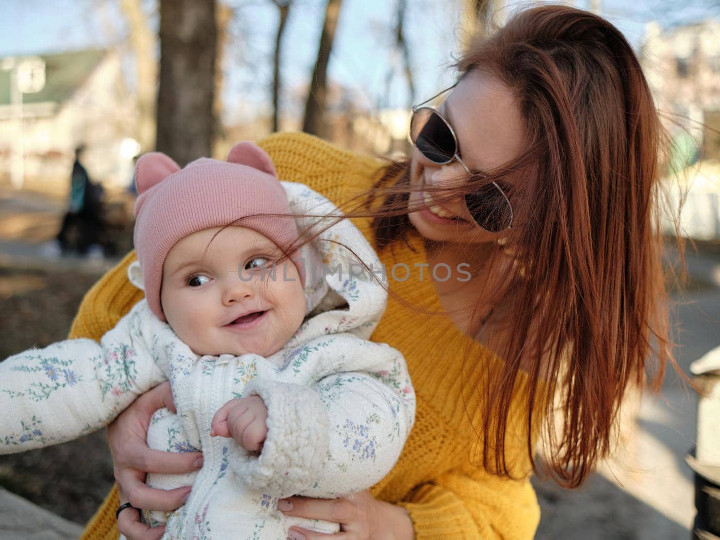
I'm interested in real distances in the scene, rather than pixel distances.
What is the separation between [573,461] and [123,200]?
11041mm

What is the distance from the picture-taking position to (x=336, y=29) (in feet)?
29.9

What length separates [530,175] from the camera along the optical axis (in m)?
1.48

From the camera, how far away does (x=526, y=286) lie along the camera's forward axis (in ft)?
5.07

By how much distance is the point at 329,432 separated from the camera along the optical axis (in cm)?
114

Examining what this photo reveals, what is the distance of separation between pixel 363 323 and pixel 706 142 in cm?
145

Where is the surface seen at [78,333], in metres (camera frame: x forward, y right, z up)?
(1.79, -0.84, -0.19)

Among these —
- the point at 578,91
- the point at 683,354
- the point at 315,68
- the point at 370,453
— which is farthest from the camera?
the point at 315,68

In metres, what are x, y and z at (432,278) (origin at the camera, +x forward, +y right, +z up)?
(1.83, 0.22, -0.02)

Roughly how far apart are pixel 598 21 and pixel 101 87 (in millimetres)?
28753

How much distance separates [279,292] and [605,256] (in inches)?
32.9

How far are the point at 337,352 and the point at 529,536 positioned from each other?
0.83m

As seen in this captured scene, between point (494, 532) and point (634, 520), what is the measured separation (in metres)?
2.13

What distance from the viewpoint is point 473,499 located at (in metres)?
1.64

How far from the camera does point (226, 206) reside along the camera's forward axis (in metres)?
1.40

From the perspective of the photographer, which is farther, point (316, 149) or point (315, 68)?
point (315, 68)

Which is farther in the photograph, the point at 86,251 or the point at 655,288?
the point at 86,251

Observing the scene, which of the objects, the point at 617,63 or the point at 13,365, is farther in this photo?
the point at 617,63

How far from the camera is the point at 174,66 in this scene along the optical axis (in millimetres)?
4600

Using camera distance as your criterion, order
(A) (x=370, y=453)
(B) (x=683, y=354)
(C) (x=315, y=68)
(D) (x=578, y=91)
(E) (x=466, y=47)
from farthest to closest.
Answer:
(C) (x=315, y=68), (B) (x=683, y=354), (E) (x=466, y=47), (D) (x=578, y=91), (A) (x=370, y=453)

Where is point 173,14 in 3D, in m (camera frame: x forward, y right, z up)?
(4.41, -1.37, 1.87)

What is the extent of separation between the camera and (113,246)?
32.4 ft

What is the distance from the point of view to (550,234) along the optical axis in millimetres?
1482
